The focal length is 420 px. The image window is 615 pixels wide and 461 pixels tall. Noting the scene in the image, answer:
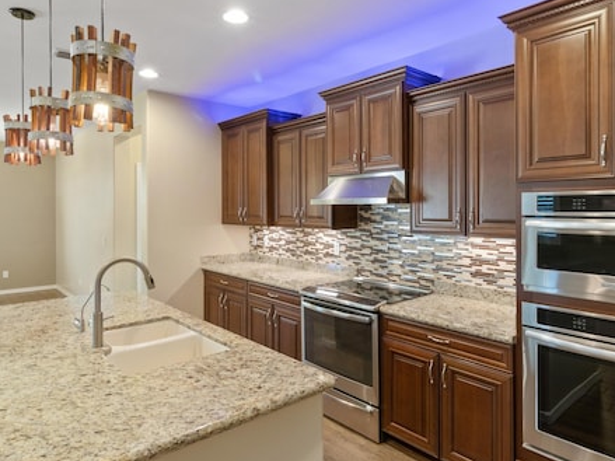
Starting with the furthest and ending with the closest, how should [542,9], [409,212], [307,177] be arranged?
[307,177] > [409,212] > [542,9]

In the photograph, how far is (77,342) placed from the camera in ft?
6.08

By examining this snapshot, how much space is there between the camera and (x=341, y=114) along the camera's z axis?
3.43 metres

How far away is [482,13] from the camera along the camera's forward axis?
2.72 meters

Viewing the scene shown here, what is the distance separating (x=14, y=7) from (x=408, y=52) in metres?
2.75

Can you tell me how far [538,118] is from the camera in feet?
6.81

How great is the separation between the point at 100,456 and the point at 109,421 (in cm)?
18

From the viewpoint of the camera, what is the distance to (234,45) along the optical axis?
320cm

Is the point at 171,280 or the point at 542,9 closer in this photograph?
the point at 542,9

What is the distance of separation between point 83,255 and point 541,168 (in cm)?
641

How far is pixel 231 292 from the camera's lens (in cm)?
427

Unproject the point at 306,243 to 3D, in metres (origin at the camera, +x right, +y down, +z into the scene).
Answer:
(-0.02, 0.13, 4.39)

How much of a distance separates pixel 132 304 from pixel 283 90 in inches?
112

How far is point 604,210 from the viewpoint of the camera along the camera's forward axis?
1873mm

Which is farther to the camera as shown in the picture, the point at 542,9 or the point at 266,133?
the point at 266,133

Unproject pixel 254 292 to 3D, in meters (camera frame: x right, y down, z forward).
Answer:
(-0.50, 0.58, 3.97)

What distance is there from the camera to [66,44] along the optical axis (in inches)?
124

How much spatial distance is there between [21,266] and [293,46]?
7.01 m

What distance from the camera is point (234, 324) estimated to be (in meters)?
4.24

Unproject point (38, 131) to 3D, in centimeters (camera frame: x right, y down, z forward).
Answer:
(-134, -50, 209)

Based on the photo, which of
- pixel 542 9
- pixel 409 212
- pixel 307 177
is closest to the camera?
pixel 542 9

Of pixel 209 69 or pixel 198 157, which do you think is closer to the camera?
pixel 209 69

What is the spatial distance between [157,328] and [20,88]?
355 cm
